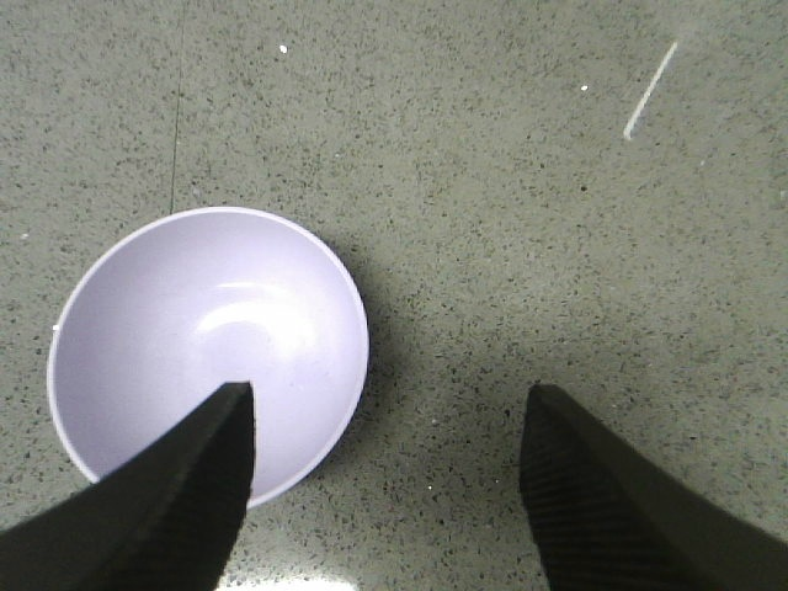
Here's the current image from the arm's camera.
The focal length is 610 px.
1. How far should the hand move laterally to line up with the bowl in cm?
left by 8.7 cm
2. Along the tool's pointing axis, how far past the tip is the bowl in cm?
18.1 cm
